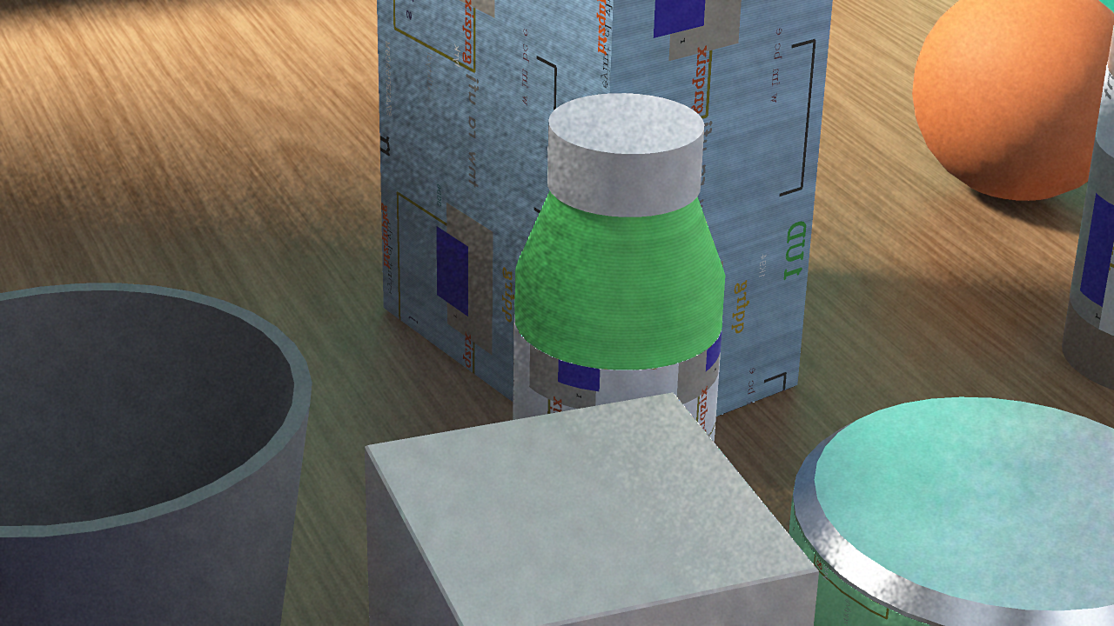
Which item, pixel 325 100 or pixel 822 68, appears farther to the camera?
pixel 325 100

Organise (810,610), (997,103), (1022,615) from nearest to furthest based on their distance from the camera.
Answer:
(810,610)
(1022,615)
(997,103)

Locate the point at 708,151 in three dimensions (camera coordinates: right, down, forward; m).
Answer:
(0.034, -0.037, 0.453)

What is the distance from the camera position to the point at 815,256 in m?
0.57

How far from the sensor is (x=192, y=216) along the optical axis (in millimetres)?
587

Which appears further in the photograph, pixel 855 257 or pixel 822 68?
pixel 855 257

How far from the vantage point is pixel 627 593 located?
1.068 feet

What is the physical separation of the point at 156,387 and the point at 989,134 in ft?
0.95

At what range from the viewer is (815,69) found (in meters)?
0.46

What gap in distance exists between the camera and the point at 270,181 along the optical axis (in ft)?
2.00

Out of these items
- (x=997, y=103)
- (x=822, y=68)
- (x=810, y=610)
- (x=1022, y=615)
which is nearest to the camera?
(x=810, y=610)

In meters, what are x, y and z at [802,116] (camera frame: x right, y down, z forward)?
(0.058, -0.046, 0.467)

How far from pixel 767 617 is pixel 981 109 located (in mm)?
277

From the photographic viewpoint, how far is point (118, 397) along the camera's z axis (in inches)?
14.83

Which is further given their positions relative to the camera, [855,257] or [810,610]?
[855,257]

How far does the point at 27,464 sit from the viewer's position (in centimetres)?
37.7

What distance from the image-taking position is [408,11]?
0.49 meters

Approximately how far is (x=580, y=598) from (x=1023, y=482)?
0.12m

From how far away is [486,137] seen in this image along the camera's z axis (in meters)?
0.47

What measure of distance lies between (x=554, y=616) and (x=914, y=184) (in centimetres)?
33.0

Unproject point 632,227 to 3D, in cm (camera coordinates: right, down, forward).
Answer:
(1.4, -1.6, 37.9)

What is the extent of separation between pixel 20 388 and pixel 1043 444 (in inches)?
8.18

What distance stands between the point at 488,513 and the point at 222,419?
58 mm
